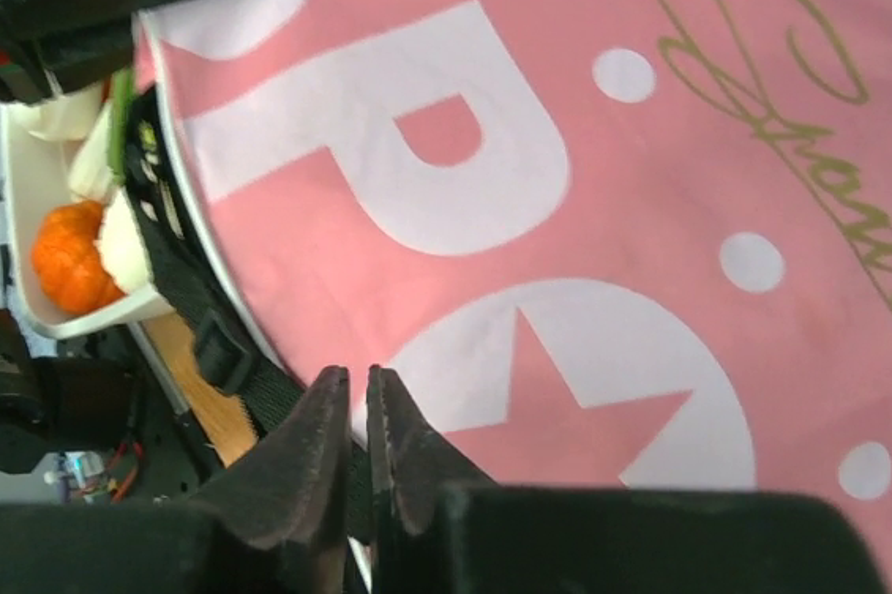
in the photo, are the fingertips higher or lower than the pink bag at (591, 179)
In the photo, the fingertips appear lower than the pink bag at (591, 179).
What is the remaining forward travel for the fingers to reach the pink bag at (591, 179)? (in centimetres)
The pink bag at (591, 179) lies ahead of the gripper tips, along the gripper axis, by 7 centimetres.
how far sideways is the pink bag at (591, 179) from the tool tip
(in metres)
Measured left/right from the fingertips, the pink bag at (591, 179) sits 0.07 metres to the right.
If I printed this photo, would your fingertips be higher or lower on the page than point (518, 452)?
The fingertips are higher in the photo.
